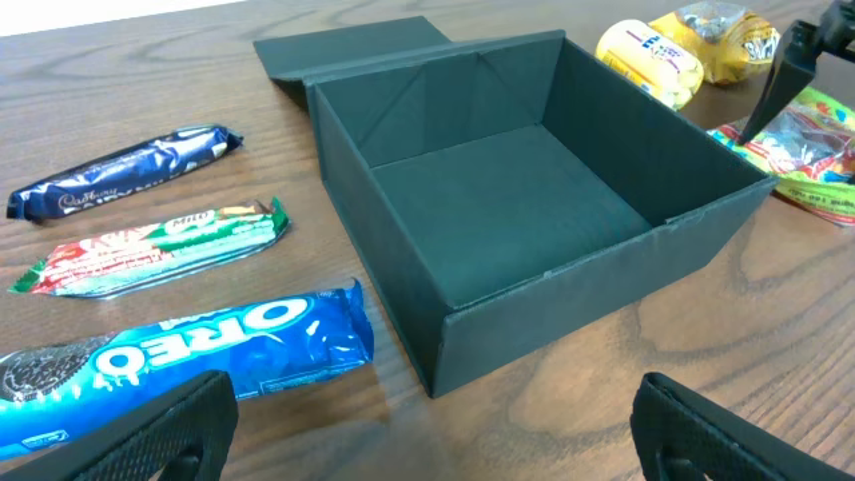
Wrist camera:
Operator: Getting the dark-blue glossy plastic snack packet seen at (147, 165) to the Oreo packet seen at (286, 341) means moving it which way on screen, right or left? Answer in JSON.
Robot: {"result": "right"}
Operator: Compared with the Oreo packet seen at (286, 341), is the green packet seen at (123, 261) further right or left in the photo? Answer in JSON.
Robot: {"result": "left"}
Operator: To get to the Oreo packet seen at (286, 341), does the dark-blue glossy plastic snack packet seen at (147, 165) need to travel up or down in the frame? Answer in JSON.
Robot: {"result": "down"}
